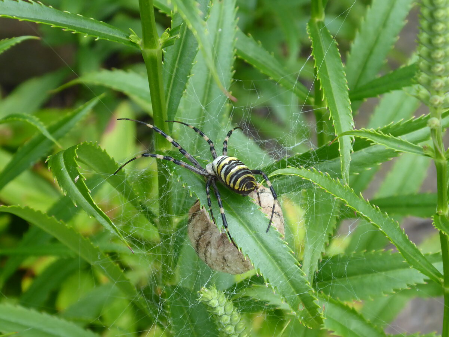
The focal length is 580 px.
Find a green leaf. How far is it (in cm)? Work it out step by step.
Location: (371, 217)
Edges: (292, 167), (441, 275)
Span in pixels = sqrt((441 - 292)^2 + (275 - 167)^2) = 184 px
Real span: about 5.4 cm
Distance from the camera = focal length * real span / span in pixels = 580 * 5.4 / 184 = 17.0 cm
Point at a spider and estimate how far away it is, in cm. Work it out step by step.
Location: (215, 170)
Edges: (119, 118), (274, 204)
Span in pixels = sqrt((274 - 119)^2 + (204 - 118)^2) = 177 px
Real span: about 6.2 cm
Distance from the camera = focal length * real span / span in pixels = 580 * 6.2 / 177 = 20.3 cm
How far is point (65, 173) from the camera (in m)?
0.165
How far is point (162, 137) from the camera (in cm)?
19.5
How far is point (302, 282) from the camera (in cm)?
16.3
